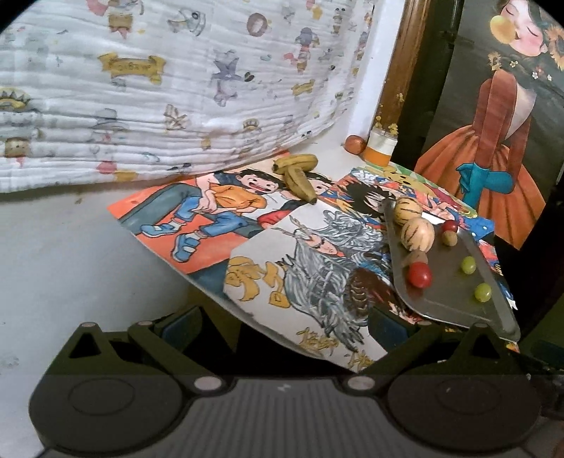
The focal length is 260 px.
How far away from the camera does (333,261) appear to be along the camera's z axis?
0.274 m

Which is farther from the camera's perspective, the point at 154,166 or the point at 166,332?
the point at 154,166

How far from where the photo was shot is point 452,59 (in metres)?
0.639

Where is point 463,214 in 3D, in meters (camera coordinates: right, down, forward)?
(0.410, -0.070, 0.494)

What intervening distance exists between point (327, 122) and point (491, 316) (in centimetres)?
51.8

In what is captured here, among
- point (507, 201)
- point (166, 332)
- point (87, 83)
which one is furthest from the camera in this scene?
point (507, 201)

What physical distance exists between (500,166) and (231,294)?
1070mm

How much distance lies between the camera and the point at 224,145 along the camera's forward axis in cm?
33.3

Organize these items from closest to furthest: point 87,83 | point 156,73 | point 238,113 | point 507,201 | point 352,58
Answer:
point 87,83, point 156,73, point 238,113, point 352,58, point 507,201

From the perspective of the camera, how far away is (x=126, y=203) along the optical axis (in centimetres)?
25.8

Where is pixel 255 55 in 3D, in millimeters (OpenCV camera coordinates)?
(-38, -249, 278)

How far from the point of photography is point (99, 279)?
0.599 ft

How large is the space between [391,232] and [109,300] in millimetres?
344

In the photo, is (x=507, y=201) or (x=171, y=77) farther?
(x=507, y=201)

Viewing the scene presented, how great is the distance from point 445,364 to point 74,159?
29.8 cm

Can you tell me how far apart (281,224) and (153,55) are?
0.241m

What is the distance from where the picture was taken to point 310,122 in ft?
1.680

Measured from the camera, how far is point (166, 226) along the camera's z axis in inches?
10.03

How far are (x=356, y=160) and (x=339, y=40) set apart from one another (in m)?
0.358

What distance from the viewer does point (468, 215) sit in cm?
48.9

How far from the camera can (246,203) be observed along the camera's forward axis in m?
0.337

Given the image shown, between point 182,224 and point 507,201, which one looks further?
point 507,201

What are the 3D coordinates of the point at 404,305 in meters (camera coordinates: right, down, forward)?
(0.120, 0.061, 0.238)
